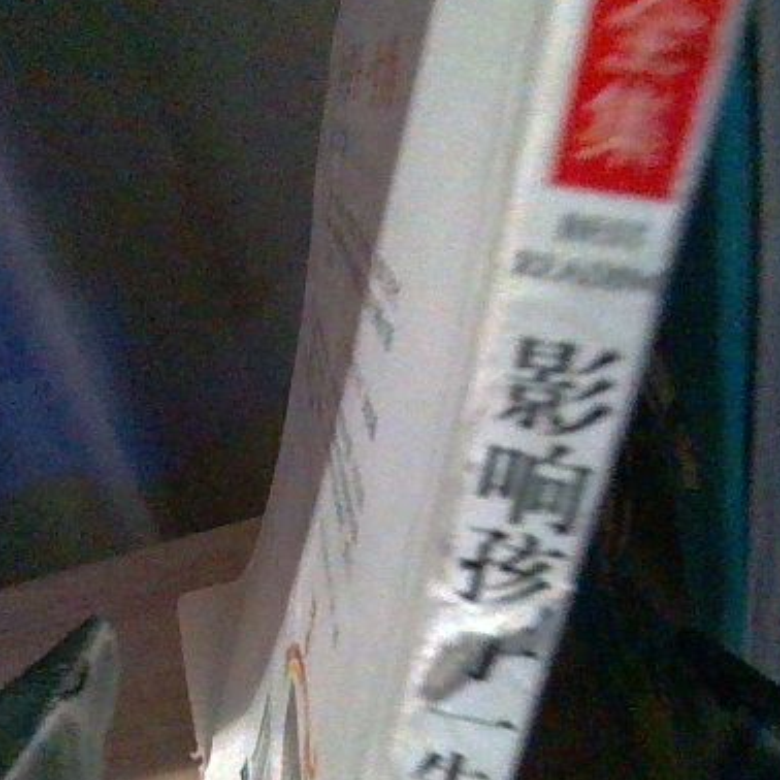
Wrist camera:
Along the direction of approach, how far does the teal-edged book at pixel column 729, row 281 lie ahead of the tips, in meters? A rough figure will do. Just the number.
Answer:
0.01
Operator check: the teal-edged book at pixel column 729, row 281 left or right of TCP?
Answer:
right
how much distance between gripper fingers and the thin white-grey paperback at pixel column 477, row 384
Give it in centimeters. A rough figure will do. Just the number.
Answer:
5
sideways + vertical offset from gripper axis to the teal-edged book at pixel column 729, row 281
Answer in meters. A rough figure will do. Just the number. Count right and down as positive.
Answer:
0.04, -0.04
